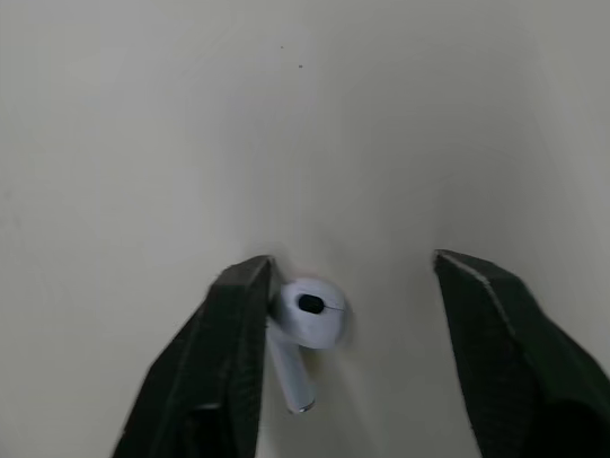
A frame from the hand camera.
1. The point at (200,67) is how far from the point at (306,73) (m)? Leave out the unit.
0.024
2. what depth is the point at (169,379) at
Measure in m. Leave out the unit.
0.066
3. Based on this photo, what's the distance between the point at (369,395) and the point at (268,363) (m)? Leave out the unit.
0.025
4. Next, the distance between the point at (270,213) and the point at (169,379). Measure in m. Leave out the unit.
0.045
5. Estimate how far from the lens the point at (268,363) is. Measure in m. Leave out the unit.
0.103
